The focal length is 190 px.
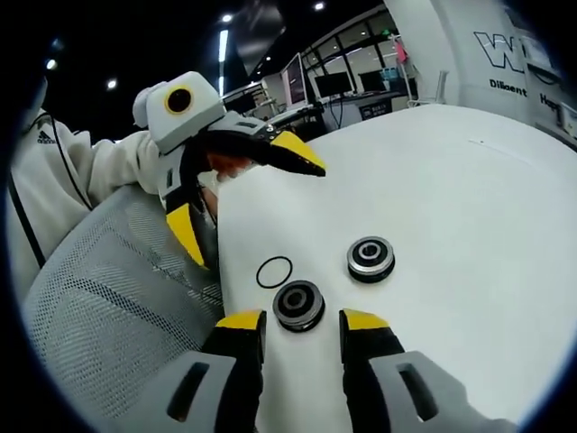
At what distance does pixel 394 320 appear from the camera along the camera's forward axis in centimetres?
11.5

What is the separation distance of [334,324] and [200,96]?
229 millimetres

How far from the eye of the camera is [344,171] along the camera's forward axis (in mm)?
335

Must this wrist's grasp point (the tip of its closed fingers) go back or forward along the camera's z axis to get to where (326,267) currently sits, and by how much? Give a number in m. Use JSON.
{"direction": "forward", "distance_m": 0.056}

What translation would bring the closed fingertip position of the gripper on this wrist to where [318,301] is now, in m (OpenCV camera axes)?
(0.012, 0.000, 0.012)

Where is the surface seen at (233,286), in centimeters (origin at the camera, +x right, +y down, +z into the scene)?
(-7.3, 7.5, 20.4)

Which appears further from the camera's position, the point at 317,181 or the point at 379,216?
the point at 317,181

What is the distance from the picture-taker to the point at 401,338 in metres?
0.102

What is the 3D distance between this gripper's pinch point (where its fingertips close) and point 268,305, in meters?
0.056

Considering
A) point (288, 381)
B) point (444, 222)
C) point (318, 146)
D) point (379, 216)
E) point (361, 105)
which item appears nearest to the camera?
point (288, 381)

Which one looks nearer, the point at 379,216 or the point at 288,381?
the point at 288,381

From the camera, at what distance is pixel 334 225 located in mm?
229

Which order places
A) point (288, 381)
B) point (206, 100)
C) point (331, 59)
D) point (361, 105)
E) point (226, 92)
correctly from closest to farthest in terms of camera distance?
point (288, 381), point (206, 100), point (361, 105), point (331, 59), point (226, 92)

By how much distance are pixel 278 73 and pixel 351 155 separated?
5380mm

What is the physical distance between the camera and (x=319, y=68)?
3.598 m

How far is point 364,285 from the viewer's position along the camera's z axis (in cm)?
15.0

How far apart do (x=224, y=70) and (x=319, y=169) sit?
16.257 feet

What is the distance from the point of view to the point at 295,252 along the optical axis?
0.215m

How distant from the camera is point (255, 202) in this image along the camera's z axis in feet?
1.190

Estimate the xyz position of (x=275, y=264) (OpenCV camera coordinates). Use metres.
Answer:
(-0.025, 0.048, 0.210)

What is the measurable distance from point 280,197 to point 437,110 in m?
0.837

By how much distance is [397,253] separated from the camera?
0.530 ft

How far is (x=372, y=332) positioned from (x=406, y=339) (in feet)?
0.211

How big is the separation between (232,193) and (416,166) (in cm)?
41.3

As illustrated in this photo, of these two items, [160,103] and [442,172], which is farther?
[442,172]

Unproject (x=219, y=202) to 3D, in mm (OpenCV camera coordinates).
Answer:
(-194, -48, 447)

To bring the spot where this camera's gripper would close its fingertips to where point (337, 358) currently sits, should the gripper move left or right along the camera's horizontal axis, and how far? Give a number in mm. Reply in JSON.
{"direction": "right", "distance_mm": 25}
